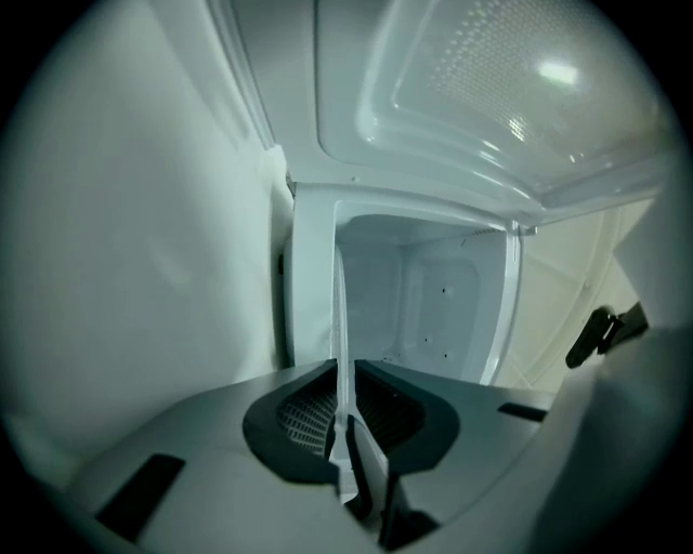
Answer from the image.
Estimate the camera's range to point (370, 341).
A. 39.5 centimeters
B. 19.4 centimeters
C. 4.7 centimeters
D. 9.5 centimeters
A

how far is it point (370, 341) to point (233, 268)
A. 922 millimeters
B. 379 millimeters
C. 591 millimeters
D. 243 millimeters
B

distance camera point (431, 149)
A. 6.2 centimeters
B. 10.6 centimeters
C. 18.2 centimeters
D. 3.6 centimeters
A

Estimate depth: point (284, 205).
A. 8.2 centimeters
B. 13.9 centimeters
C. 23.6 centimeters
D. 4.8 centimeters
B

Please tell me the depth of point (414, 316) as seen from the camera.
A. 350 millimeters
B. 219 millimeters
A

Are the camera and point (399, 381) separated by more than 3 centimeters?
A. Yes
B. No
A

